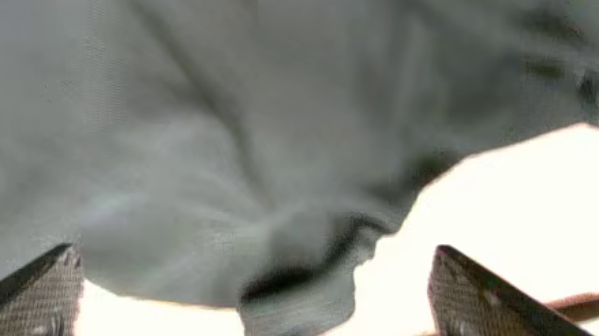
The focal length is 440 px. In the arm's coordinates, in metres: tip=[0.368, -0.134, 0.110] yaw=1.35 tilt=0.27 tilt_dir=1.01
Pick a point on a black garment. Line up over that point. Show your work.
Black garment: at (171, 58)
Spot straight below the gripper: (187, 45)
Error right in the picture ≈ -0.007 m
Error up in the picture ≈ -0.005 m
Picture right, in the arm's axes = (cos(yaw), sin(yaw)) = (cos(1.35), sin(1.35)) = (0.219, 0.976)
Picture up, in the arm's axes = (-sin(yaw), cos(yaw)) = (-0.976, 0.219)
Move = error right × picture right + error up × picture up = -0.007 × (0.219, 0.976) + (-0.005) × (-0.976, 0.219) = (0.003, -0.008) m
Target = tip + move = (0.368, -0.134) + (0.003, -0.008) = (0.371, -0.142) m
Distance to move = √(0.003² + (-0.008)²) = 0.009 m
Lined up already (within 0.02 m)? 0.009 < 0.02, so yes
